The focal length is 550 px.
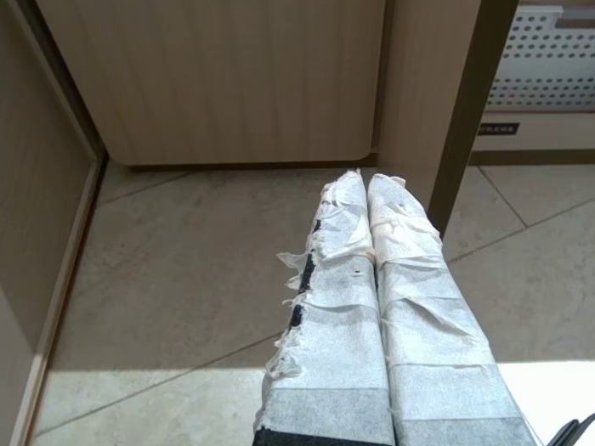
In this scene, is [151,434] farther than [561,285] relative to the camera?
No

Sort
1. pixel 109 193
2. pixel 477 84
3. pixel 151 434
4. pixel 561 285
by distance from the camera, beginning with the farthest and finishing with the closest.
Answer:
1. pixel 109 193
2. pixel 561 285
3. pixel 151 434
4. pixel 477 84

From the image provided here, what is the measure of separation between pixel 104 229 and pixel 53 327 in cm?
18.7

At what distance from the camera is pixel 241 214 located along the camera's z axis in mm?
913

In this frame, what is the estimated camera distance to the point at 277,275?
33.52 inches

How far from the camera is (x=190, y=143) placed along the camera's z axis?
885mm

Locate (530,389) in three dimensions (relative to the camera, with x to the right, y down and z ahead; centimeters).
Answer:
(31.4, 22.5, 72.7)

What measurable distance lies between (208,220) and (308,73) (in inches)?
11.66

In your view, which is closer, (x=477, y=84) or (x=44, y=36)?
(x=477, y=84)

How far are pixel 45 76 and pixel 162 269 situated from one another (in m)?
0.321

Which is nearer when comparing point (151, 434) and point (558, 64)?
point (151, 434)

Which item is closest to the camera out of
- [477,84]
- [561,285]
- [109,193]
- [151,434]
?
[477,84]

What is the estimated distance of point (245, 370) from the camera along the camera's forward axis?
2.493 ft

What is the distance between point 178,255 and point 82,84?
0.284 m

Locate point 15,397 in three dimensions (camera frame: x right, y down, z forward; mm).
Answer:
(-352, 218, 699)

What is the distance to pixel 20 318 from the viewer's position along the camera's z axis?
2.346 ft

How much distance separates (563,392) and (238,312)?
461 millimetres

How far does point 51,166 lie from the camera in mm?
805

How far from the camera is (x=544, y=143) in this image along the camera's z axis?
0.896 metres

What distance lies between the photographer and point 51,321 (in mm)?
781

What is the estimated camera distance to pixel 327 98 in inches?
31.50

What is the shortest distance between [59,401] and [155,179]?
1.277ft

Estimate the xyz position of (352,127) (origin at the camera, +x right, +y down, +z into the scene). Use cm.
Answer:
(8.4, -14.6, 84.9)
